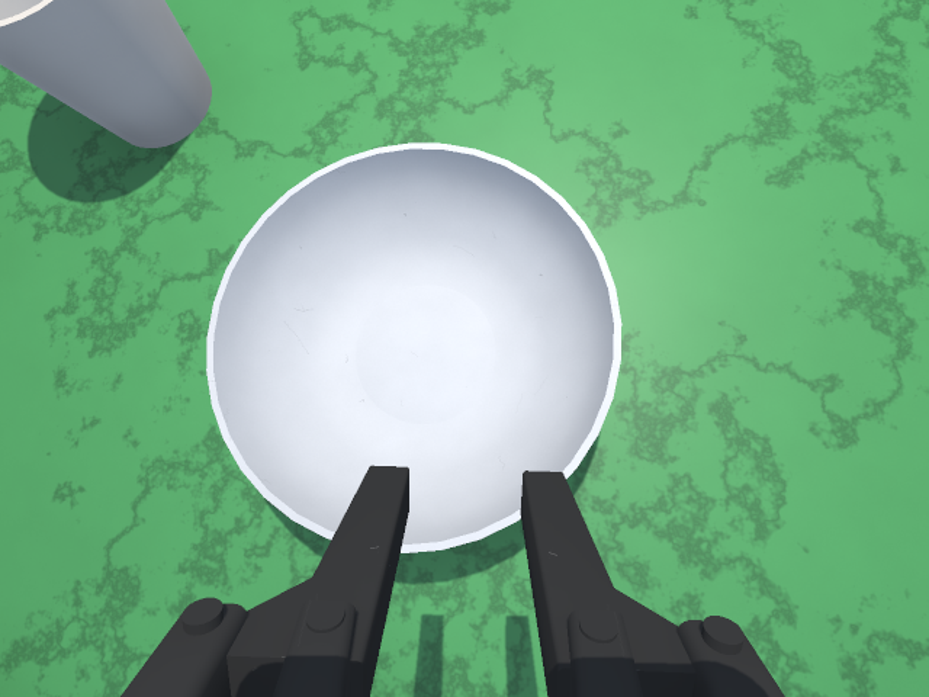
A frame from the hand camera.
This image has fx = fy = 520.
distance camera the cup
Answer in cm. Just the number.
Answer: 24.2
Is the bowl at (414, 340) still farther away than 40 centimeters along the line the tool tip is pointing? (Y/N)
Answer: N
I'm the arm. In my wrist camera, how far is the cup above or below where I'm pointing (cm)?
Answer: 11.8 up
Say the move that gets the fingers lined up with point (903, 60). Answer in cm.
Answer: 22.1 right / 12.7 up
what's the in-plane offset to point (70, 622) from the tool tip's line
Answer in cm.
Answer: 19.0 left / 13.6 down
